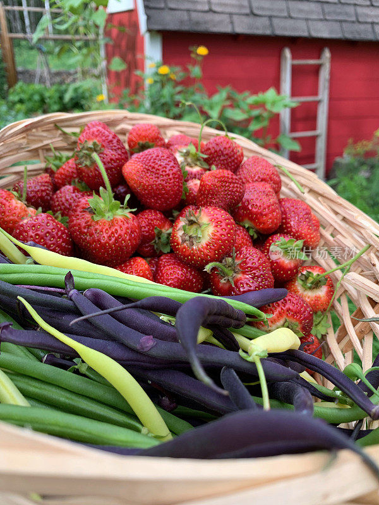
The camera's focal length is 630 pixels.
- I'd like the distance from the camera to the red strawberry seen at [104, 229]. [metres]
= 0.372
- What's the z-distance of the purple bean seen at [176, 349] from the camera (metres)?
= 0.310
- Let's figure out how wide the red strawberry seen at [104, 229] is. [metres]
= 0.037
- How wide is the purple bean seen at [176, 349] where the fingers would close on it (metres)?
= 0.009
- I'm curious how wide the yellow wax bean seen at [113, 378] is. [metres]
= 0.010
